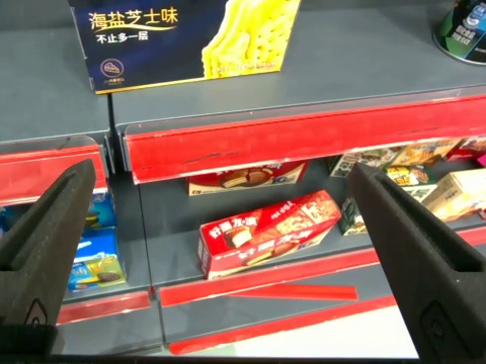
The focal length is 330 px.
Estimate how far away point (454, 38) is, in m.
0.29
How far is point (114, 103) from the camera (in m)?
0.25
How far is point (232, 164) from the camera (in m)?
0.26
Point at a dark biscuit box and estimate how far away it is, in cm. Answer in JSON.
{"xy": [181, 40], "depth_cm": 23.2}
